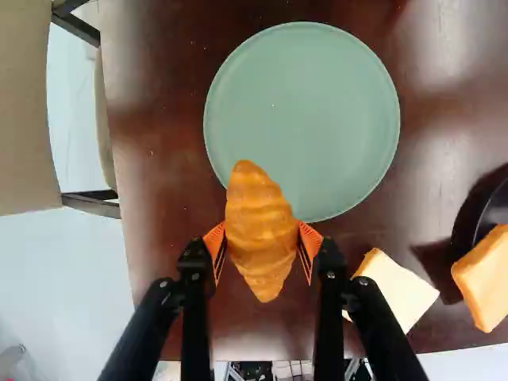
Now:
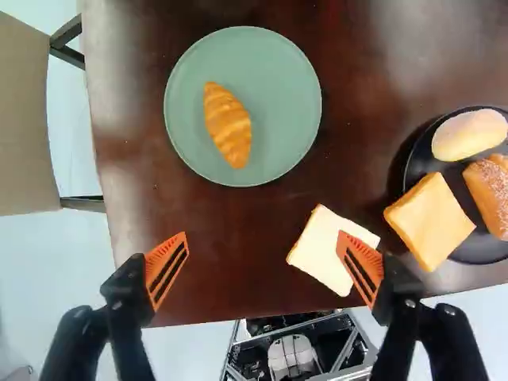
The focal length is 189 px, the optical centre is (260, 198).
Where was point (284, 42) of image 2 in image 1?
[364, 50]
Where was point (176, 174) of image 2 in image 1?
[211, 198]
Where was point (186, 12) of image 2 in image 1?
out of view
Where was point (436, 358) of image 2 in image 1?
on the gripper
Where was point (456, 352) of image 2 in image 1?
on the gripper
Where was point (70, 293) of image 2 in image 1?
[66, 277]
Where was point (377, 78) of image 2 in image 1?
[463, 108]
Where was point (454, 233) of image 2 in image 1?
out of view
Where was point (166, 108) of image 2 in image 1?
[206, 119]
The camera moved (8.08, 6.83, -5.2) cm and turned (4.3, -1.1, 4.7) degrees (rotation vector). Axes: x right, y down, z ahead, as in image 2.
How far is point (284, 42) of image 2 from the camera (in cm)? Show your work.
Same point in image 1: (364, 50)
Lens distortion: small
Without the rotation = (364, 50) rotated by (-4.3, 1.1, -4.7) degrees = (351, 63)
Shift in x = 351 - 284 = 67 px
Pixels from centre = 351 - 260 = 91 px
Depth = (focal length · move right - pixels from centre · move ahead) / shift = (189 · 8.08 - 91 · (-5.2)) / 67 = (1527.12 - (-473.2)) / 67 = 2000.32 / 67 = 29.9 cm
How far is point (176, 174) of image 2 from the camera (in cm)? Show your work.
Same point in image 1: (211, 198)
Lens distortion: small
Without the rotation = (211, 198) rotated by (-4.3, 1.1, -4.7) degrees = (215, 216)
Shift in y = 216 - 174 = 42 px
Pixels from centre = 216 - 198 = 18 px
Depth = (focal length · move down - pixels from centre · move ahead) / shift = (189 · 6.83 - 18 · (-5.2)) / 42 = (1290.87 - (-93.6)) / 42 = 1384.47 / 42 = 33.0 cm
